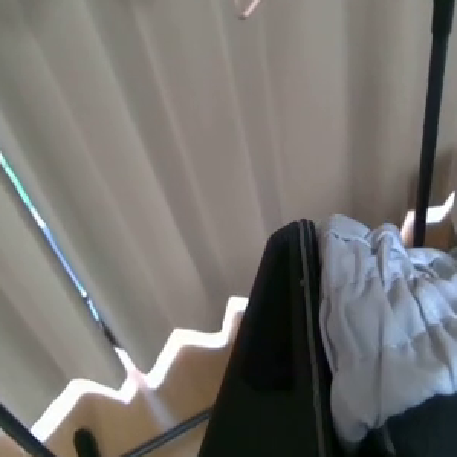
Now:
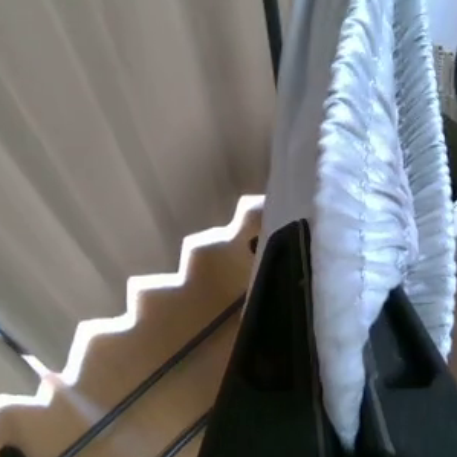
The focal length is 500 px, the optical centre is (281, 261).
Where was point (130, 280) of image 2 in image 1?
[231, 299]
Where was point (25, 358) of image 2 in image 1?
[117, 351]
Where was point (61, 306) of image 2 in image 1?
[161, 309]
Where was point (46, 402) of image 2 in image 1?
[127, 399]
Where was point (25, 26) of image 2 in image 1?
[191, 40]
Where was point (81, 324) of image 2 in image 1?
[176, 332]
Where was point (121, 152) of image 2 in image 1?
[251, 172]
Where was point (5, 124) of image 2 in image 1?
[152, 129]
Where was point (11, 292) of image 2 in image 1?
[120, 287]
